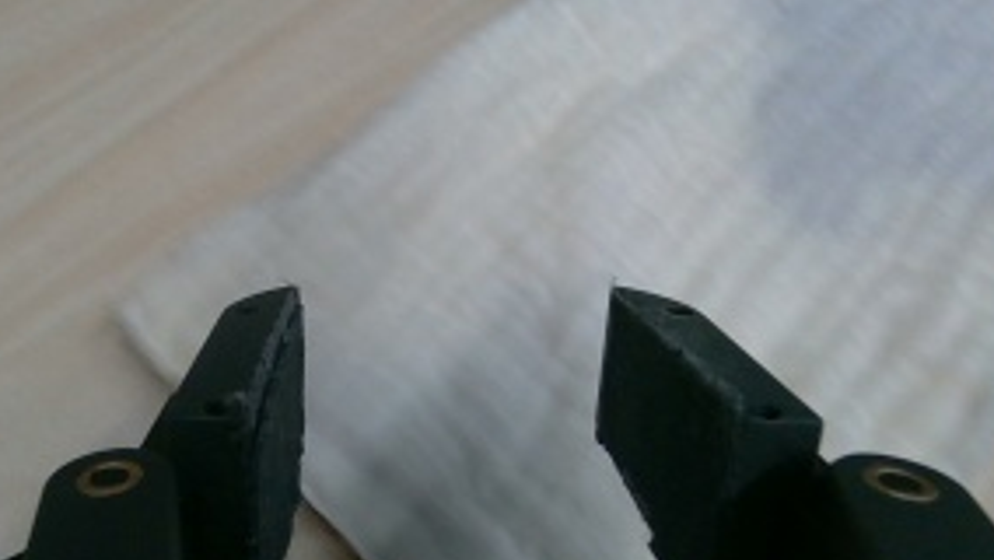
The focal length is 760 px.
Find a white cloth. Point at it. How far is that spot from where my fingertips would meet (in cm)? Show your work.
Where the fingertips would meet: at (453, 351), depth ≈ 11.4 cm
White cloth: at (789, 120), depth ≈ 18.4 cm
Forward = object depth − fingertip depth = 18.4 − 11.4 = 7.0 cm
Right of the fingertips ≈ 8.8 cm
Down from the fingertips ≈ -5.1 cm
Straight-line distance = √(forward² + right² + down²) = √(7.0² + 8.8² + (-5.1)²) = 12.3 cm
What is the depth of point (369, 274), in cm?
16.0
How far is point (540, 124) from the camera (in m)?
0.180
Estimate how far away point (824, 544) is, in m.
0.067
